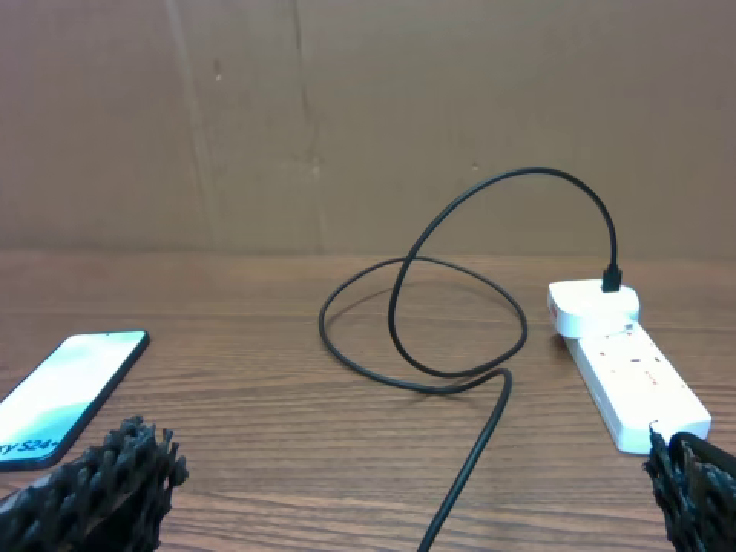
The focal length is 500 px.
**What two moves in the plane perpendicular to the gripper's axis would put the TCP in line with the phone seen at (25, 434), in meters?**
0.281 m left; 0.176 m down

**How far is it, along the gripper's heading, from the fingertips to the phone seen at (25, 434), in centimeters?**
19.5 cm

